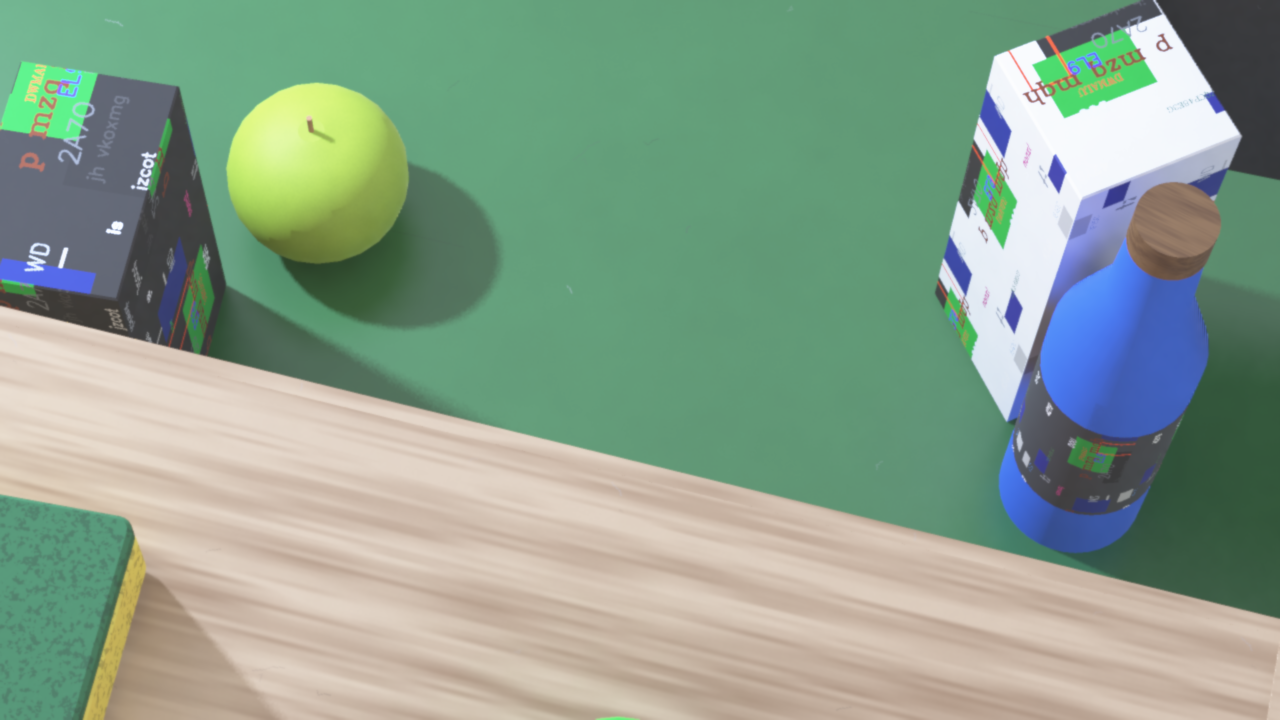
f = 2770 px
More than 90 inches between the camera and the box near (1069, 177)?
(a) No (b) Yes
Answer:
a
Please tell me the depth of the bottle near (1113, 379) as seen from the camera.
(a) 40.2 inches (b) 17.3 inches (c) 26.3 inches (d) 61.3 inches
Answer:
a
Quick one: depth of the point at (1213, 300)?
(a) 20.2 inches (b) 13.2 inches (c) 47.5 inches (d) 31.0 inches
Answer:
c
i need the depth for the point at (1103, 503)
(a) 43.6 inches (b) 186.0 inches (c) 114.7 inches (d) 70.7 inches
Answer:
a
